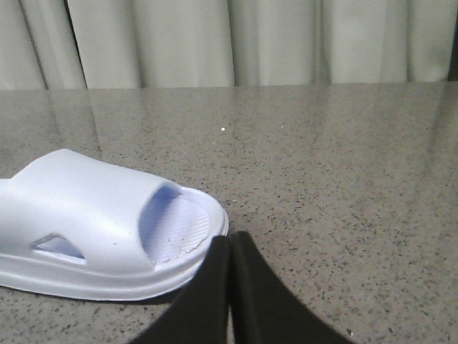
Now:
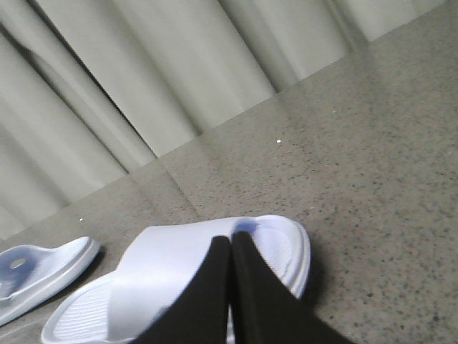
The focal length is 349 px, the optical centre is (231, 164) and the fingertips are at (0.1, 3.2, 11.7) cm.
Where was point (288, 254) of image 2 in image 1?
[203, 231]
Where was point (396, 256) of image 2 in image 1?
[296, 269]
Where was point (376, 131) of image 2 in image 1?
[313, 160]
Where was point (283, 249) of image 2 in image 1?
[198, 225]
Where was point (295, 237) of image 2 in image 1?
[217, 219]
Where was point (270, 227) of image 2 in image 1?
[193, 201]
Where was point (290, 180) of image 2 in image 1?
[222, 169]
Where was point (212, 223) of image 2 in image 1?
[138, 173]
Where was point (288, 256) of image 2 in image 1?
[202, 233]
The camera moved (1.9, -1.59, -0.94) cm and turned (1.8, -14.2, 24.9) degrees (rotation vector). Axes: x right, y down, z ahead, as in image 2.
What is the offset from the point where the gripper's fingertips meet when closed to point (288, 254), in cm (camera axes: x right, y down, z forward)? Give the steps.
Same point in image 1: (203, 231)
Lens distortion: small
Corrected for the turn = (203, 231) rotated by (-1.8, 14.2, -24.9) degrees = (322, 231)
Parallax in x = 322 − 288 = 34 px
Pixels from centre = 322 − 231 = 91 px
Depth = (focal length × move right − pixels from centre × move ahead) / parallax = (349 × 1.9 − 91 × (-0.94)) / 34 = (663.1 − (-85.54)) / 34 = 748.64 / 34 = 22.0 cm
Right of the camera = (x − centre x) × depth / focal length = (288 − 231) × 22.0 / 349 = 3.6 cm
Down from the camera = (y − centre y) × depth / focal length = (254 − 164) × 22.0 / 349 = 5.7 cm
Offset = (right, down, depth) − fingertips = (3.6, 5.7, 22.0) − (0.1, 3.2, 11.7) = (3.5, 2.5, 10.3) cm
Is that point where the fingertips would close? no
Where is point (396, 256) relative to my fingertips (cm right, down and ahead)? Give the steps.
Same point in image 1: (296, 269)
Lens distortion: small
Corrected for the turn = (296, 269) rotated by (-1.8, 14.2, -24.9) degrees = (437, 231)
Parallax in x = 437 − 396 = 41 px
Pixels from centre = 437 − 231 = 206 px
Depth = (focal length × move right − pixels from centre × move ahead) / parallax = (349 × 1.9 − 206 × (-0.94)) / 41 = (663.1 − (-193.64)) / 41 = 856.74 / 41 = 20.9 cm
Right of the camera = (x − centre x) × depth / focal length = (396 − 231) × 20.9 / 349 = 9.9 cm
Down from the camera = (y − centre y) × depth / focal length = (256 − 164) × 20.9 / 349 = 5.5 cm
Offset = (right, down, depth) − fingertips = (9.9, 5.5, 20.9) − (0.1, 3.2, 11.7) = (9.8, 2.3, 9.2) cm
Is that point where the fingertips would close? no
